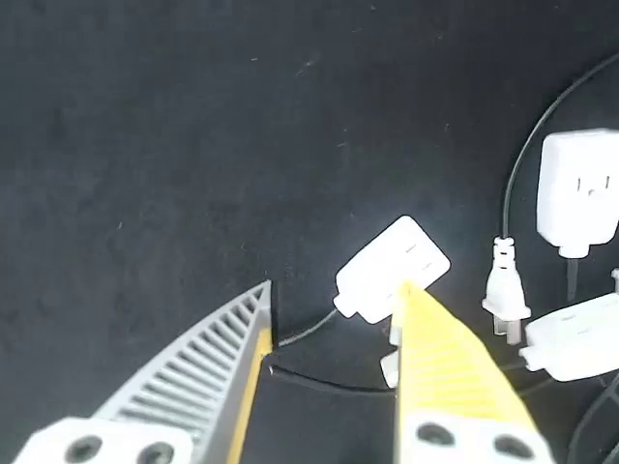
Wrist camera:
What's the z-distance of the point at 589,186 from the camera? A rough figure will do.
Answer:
19 cm.
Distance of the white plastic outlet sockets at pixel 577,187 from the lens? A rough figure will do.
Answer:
19 cm.
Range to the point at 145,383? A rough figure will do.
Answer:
9 cm.
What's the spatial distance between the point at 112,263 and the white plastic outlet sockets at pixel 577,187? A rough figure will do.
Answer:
22 cm.
